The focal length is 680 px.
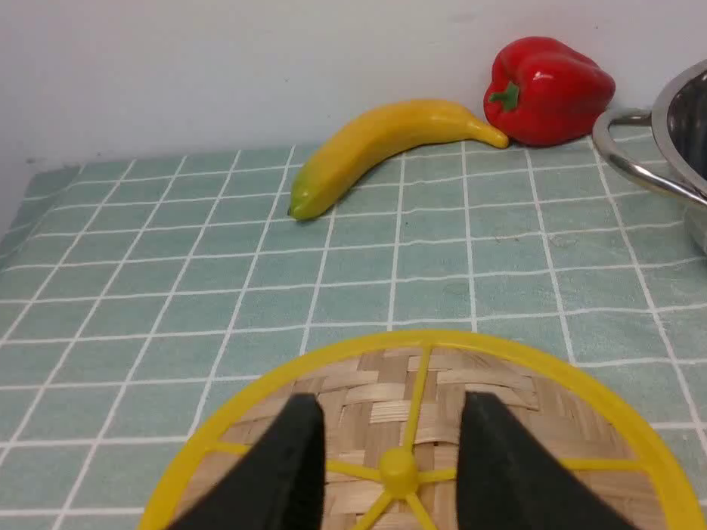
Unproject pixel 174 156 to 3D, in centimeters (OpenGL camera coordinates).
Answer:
(-15.2, 9.3, -59.0)

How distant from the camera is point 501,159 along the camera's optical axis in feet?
1.668

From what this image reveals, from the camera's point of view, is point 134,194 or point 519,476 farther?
point 134,194

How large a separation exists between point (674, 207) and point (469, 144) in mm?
164

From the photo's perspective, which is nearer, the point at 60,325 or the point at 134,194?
the point at 60,325

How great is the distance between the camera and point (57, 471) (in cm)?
32.5

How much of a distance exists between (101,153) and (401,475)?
0.438m

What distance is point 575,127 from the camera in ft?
1.657

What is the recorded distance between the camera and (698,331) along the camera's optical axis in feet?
1.122

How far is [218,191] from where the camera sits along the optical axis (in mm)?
529

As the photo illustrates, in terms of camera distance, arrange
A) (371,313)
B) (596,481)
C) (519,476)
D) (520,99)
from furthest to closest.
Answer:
(520,99) > (371,313) > (596,481) > (519,476)

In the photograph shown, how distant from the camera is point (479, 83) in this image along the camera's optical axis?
21.31 inches

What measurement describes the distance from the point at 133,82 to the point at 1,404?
11.46 inches

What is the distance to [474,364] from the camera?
33.2 centimetres

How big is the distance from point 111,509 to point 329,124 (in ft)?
1.183

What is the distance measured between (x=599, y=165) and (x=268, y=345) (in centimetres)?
27.2

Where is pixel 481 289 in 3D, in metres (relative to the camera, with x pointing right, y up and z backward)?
(0.074, -0.014, -0.391)

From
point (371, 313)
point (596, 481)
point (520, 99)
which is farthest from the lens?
point (520, 99)

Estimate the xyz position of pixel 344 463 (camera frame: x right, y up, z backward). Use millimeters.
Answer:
(-4, -87, -300)

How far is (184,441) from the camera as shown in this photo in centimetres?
32.9

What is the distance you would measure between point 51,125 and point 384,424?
42.6cm

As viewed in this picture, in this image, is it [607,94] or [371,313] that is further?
[607,94]

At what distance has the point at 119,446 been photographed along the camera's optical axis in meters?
0.332
